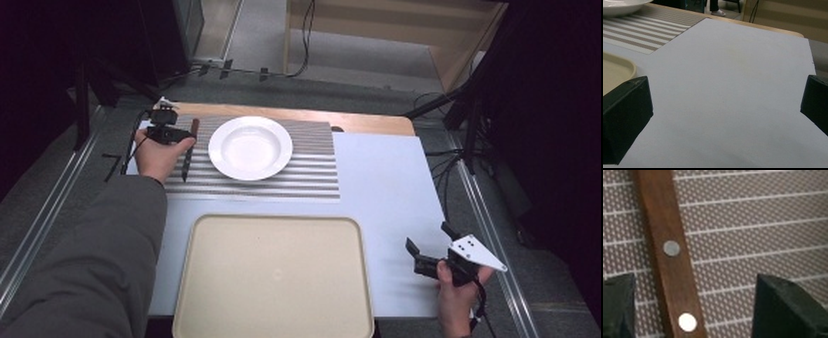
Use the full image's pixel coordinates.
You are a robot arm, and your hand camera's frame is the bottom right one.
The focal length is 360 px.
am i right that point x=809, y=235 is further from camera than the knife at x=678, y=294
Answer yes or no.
Yes.
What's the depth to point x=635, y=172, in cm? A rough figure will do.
The camera is separated from point x=635, y=172 by 14 cm.
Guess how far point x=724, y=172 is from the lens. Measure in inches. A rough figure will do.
The camera sees point x=724, y=172 at a depth of 7 in.
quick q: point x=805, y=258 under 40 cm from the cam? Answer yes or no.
Yes.
